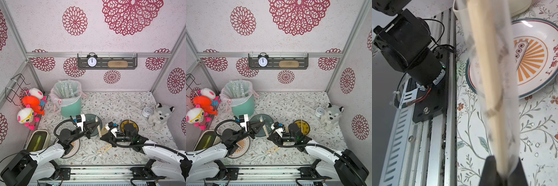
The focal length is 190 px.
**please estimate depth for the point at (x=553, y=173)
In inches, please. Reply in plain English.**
Maybe 9.3 in.

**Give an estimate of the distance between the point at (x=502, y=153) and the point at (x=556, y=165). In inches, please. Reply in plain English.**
About 8.0 in, straight-line.

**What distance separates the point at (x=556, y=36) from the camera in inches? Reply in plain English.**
The point at (x=556, y=36) sits about 13.0 in away.

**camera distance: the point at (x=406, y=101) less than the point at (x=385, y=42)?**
No

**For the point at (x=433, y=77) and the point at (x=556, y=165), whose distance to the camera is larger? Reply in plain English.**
The point at (x=433, y=77), it's more distant.

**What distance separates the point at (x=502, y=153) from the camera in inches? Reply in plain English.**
2.9 in from the camera.

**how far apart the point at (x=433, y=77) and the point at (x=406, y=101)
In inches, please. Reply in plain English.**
I get 3.5 in.

